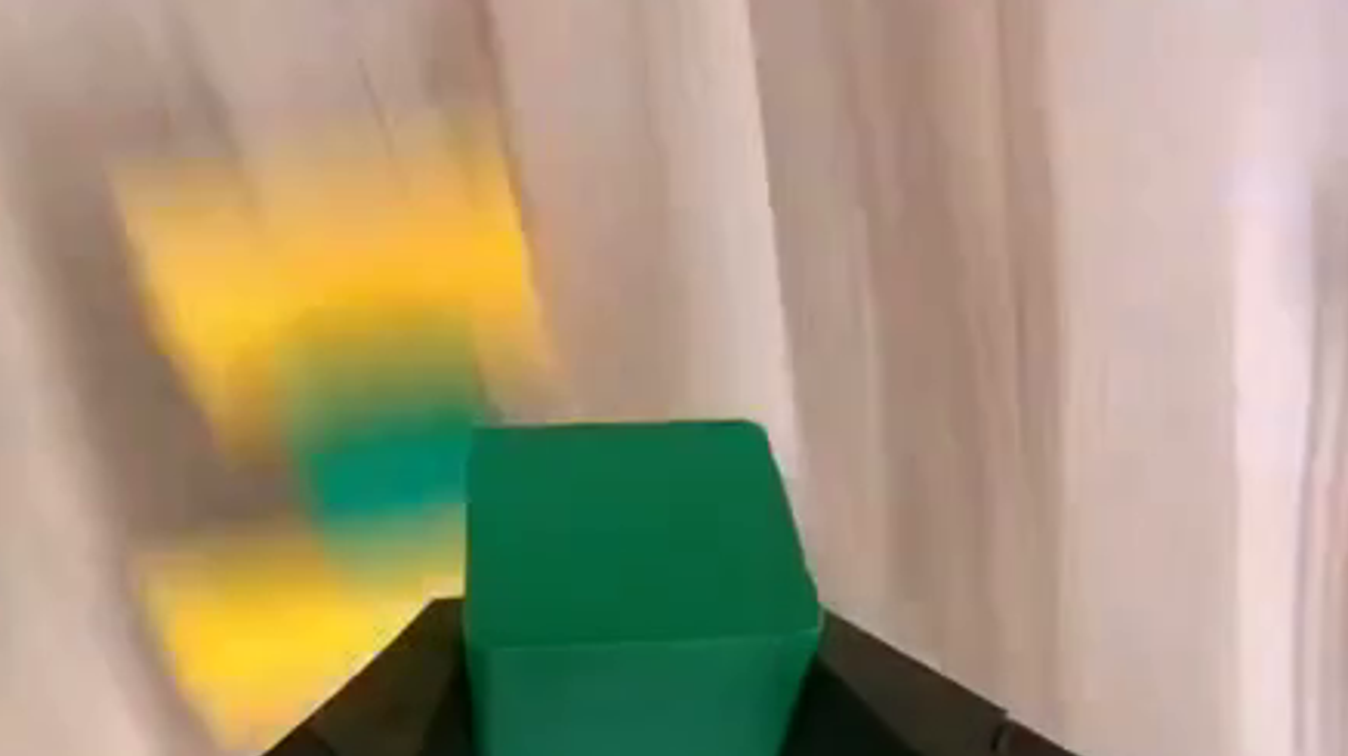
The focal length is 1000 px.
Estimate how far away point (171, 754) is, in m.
0.202
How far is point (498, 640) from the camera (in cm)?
8.0
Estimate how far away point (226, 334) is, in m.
0.186
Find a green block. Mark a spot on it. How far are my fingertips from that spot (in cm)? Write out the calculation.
Where the fingertips would meet: at (633, 637), depth ≈ 10.9 cm
Green block: at (640, 590), depth ≈ 8.4 cm
Ahead = object depth - fingertip depth = 8.4 - 10.9 = -2.5 cm
Right of the fingertips ≈ -0.2 cm
Down from the fingertips ≈ -0.8 cm
Straight-line distance = √(ahead² + right² + down²) = √((-2.5)² + (-0.2)² + (-0.8)²) = 2.6 cm
